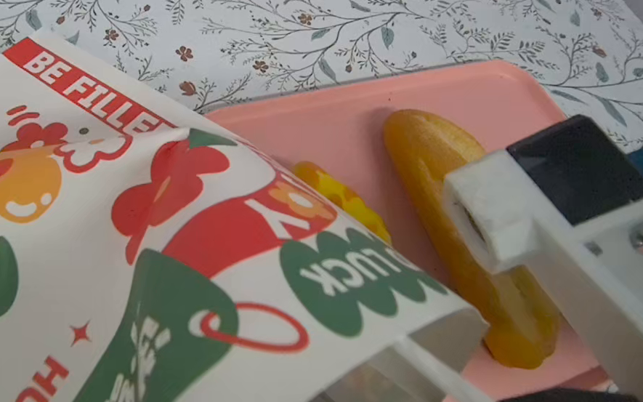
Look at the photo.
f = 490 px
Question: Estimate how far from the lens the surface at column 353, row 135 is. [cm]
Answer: 47cm

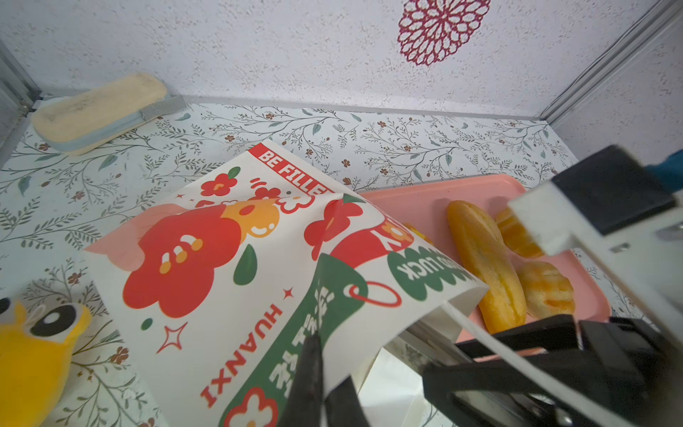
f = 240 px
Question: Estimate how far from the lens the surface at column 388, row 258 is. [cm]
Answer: 10cm

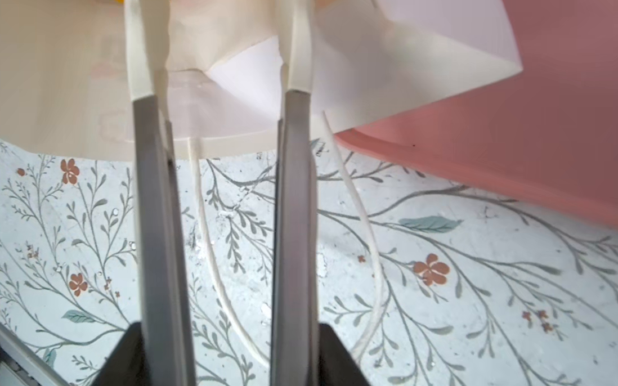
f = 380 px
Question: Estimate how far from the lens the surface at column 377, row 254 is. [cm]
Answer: 22cm

